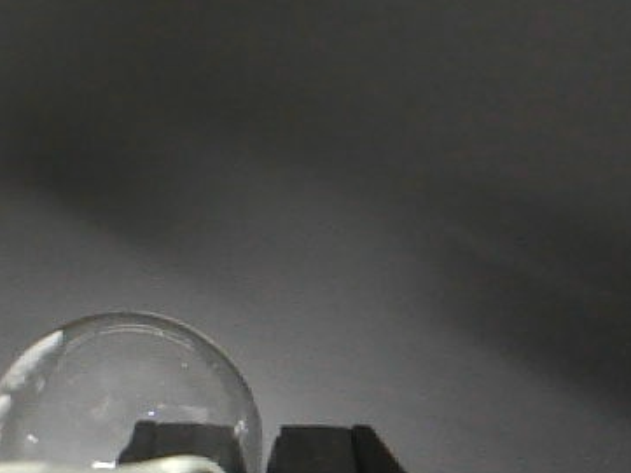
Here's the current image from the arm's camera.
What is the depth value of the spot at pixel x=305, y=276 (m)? about 0.307 meters
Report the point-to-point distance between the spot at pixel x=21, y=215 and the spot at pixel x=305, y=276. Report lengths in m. about 0.116 meters
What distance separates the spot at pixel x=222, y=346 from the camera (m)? about 0.307 meters
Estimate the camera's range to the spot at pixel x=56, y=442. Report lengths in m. about 0.152 meters
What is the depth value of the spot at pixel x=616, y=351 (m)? about 0.283 meters
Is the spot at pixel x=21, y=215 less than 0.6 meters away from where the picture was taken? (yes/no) yes
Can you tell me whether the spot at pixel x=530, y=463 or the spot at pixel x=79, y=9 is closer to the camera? the spot at pixel x=530, y=463
